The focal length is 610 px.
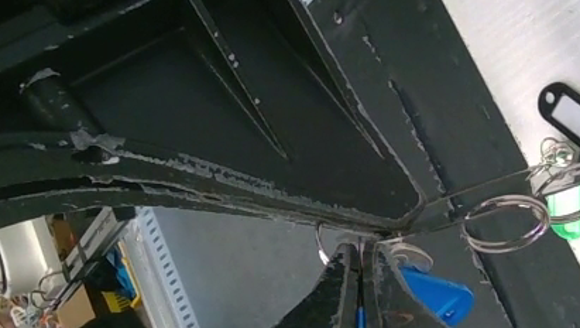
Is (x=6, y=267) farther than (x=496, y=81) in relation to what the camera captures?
Yes

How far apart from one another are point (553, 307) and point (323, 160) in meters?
0.242

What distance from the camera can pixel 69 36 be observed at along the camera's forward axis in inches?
5.37

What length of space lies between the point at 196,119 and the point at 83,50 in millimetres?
29

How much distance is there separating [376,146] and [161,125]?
5.5cm

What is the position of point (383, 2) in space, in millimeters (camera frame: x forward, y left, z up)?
(396, -62, 105)

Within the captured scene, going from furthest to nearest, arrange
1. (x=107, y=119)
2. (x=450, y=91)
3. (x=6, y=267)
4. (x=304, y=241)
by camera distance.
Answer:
1. (x=6, y=267)
2. (x=304, y=241)
3. (x=450, y=91)
4. (x=107, y=119)

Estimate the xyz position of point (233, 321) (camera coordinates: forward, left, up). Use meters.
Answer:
(0.624, 0.055, -0.159)

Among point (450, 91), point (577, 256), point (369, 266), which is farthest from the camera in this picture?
point (450, 91)

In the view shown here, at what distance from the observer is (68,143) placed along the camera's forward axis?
0.439ft

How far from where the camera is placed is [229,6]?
163 mm

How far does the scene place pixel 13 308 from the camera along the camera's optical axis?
94.4 centimetres

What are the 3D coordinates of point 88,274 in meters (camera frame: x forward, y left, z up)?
(0.919, 0.288, -0.161)

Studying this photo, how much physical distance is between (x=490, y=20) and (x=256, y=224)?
0.975 feet

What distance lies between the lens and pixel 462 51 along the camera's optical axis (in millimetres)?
355

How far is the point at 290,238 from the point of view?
0.524 metres

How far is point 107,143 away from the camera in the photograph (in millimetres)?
137

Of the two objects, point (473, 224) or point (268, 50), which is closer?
point (268, 50)

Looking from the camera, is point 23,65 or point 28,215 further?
point 28,215

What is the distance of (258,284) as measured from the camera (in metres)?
0.575

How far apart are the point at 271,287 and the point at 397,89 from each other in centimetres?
24.3

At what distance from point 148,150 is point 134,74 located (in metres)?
0.023

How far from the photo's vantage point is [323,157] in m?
0.158
